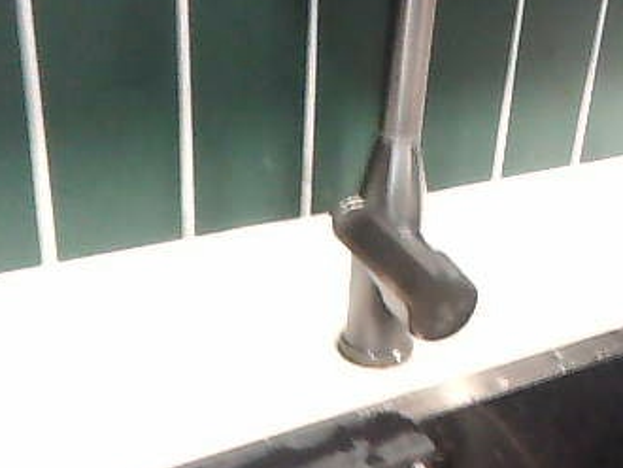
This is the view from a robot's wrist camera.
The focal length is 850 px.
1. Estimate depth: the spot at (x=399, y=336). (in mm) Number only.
506
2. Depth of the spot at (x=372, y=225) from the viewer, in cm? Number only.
39.3
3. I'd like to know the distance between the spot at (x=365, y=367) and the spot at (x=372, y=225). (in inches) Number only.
5.7
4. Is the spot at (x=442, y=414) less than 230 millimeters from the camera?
No.
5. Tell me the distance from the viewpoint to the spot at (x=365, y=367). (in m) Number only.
0.511
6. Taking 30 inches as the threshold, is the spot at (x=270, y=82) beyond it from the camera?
No.
